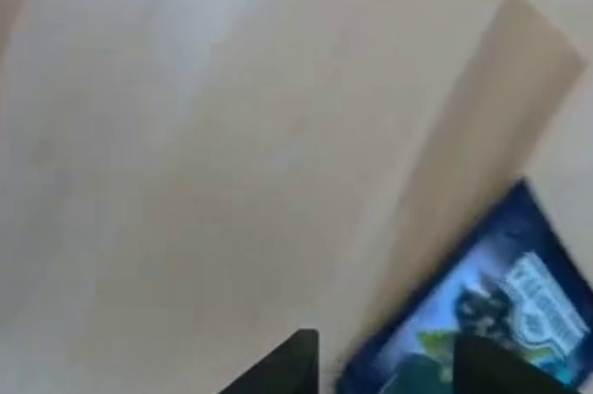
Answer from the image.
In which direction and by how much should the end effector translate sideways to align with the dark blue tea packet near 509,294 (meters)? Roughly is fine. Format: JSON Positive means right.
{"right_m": 0.03}
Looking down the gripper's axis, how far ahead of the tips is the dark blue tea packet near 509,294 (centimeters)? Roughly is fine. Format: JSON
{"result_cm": 4}
